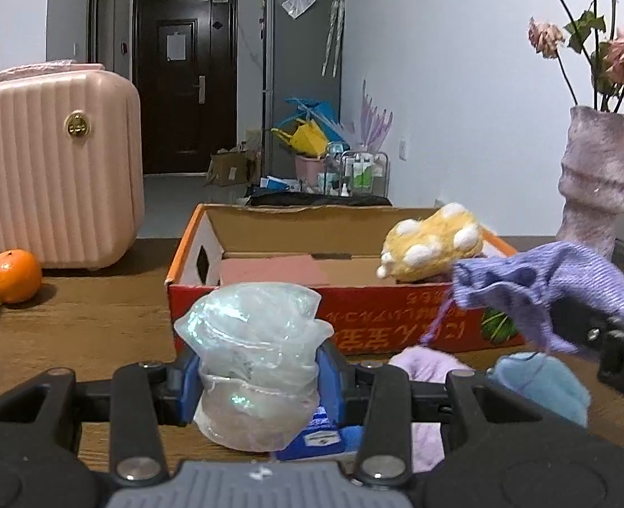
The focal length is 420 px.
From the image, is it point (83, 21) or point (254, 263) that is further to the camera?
point (83, 21)

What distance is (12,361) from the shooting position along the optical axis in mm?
280

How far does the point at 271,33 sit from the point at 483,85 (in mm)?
1959

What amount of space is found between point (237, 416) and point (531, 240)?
688 millimetres

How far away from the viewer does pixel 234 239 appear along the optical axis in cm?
51.5

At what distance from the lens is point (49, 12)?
192.8 cm

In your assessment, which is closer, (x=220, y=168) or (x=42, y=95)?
(x=42, y=95)

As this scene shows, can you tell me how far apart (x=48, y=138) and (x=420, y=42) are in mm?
1624

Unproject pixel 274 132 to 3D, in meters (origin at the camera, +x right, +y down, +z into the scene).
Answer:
(-0.244, -0.827, 2.762)

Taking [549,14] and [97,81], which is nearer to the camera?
[97,81]

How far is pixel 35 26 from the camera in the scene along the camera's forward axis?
6.234 ft

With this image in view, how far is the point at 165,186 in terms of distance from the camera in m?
4.02

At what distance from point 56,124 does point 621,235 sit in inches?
38.42

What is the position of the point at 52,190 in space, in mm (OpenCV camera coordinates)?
(-284, -69, 394)

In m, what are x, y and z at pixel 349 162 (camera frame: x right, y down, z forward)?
(0.184, -0.436, 1.990)

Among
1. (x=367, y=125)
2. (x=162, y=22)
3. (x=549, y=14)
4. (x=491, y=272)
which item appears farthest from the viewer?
(x=162, y=22)

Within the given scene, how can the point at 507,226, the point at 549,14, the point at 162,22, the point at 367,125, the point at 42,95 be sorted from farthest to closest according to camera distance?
the point at 162,22 > the point at 367,125 > the point at 507,226 > the point at 549,14 > the point at 42,95

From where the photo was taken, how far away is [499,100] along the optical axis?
1.11m

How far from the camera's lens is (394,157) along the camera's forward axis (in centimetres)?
198.8

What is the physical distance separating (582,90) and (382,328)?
0.85 m

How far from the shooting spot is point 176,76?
4159 mm

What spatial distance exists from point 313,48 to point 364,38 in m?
0.58

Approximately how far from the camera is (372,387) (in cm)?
9.8
